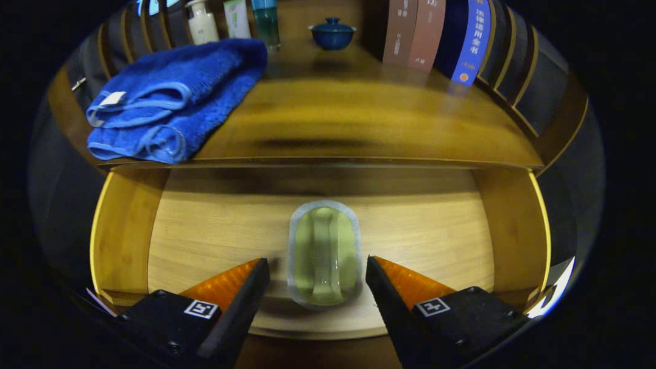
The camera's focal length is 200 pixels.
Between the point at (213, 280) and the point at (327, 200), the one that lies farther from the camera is the point at (327, 200).
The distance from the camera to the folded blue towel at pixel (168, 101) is 4 inches.
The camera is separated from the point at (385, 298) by 4 inches.
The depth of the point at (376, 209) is 9 inches.
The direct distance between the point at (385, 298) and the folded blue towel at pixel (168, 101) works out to 8 inches.
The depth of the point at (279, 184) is 10 inches.
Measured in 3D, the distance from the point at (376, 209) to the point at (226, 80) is 9 inches.
